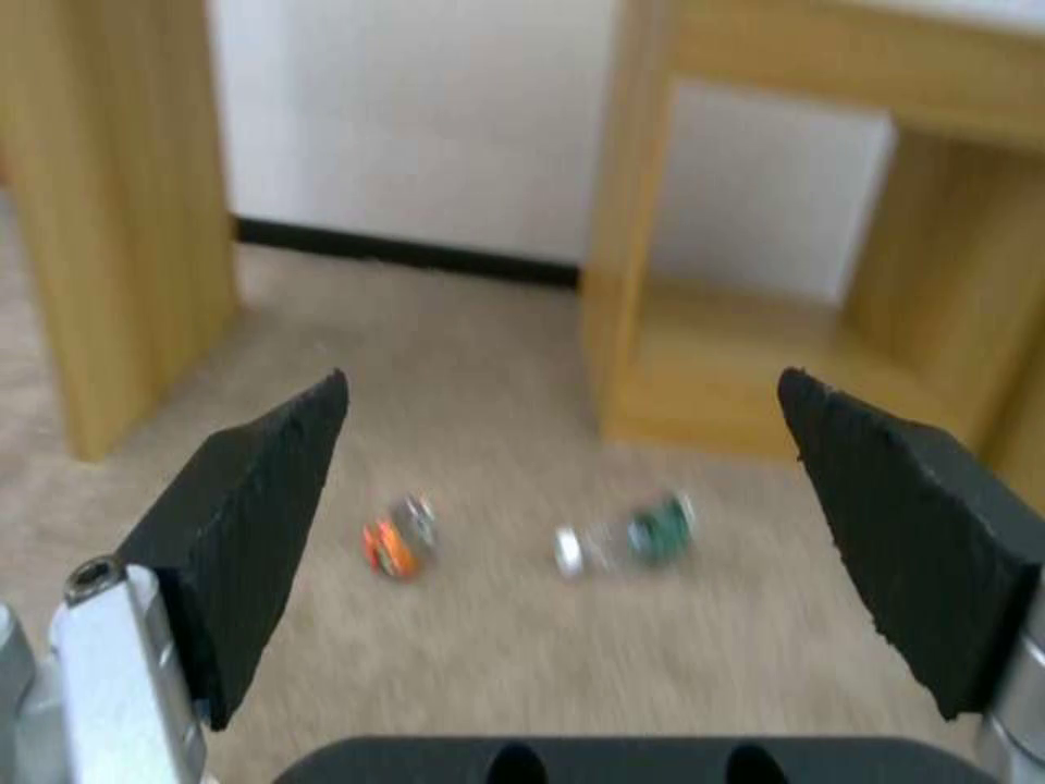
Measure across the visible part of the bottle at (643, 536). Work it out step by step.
Real span ~ 15.9 cm
Edges: (558, 563), (695, 521)
Span in the image = sqrt((695 - 558)**2 + (563 - 521)**2) = 143 px
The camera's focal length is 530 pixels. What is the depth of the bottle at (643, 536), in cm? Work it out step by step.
Distance = focal length * real span / span in the image = 530 * 15.9 / 143 = 58.9 cm
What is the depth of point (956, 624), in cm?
7.8
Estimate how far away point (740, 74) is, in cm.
60.0
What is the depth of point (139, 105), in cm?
65.2
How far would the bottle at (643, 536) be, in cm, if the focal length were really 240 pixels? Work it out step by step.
Distance = focal length * real span / span in the image = 240 * 15.9 / 143 = 26.7 cm
